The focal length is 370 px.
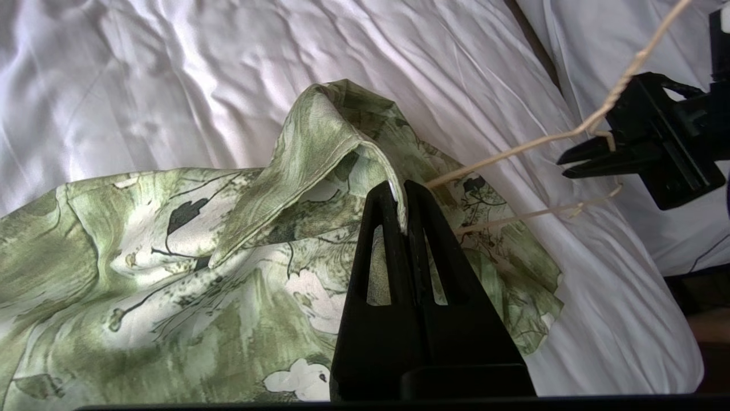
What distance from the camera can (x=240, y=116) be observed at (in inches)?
14.43

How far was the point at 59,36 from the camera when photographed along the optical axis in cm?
32.1

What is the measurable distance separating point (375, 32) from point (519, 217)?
11.89 inches

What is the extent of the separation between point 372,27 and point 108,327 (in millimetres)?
444

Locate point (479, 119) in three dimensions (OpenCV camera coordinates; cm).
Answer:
(16.2, -12.4, 51.5)

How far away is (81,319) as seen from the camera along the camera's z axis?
0.220m

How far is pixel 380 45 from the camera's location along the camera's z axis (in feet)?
1.596

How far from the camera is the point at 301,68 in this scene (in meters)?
0.419

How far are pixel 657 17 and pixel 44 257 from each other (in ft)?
4.035

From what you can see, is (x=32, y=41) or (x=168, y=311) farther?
(x=32, y=41)

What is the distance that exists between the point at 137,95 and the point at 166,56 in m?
0.054

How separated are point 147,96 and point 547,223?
46.9cm

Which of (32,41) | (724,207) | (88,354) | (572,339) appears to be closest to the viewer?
(88,354)

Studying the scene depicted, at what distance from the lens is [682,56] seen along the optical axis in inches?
34.45

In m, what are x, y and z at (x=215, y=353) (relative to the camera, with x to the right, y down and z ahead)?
(-0.096, 0.094, 0.240)

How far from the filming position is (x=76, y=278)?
0.246 metres

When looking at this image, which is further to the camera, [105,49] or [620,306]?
[620,306]

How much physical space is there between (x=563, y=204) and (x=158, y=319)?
49.0 cm

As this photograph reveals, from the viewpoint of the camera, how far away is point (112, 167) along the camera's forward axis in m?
0.305

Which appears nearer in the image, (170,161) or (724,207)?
(170,161)

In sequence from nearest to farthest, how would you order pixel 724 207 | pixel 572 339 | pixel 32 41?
pixel 32 41 → pixel 572 339 → pixel 724 207

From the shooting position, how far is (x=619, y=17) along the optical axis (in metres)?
0.926

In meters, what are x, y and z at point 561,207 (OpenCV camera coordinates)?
(0.267, -0.002, 0.495)
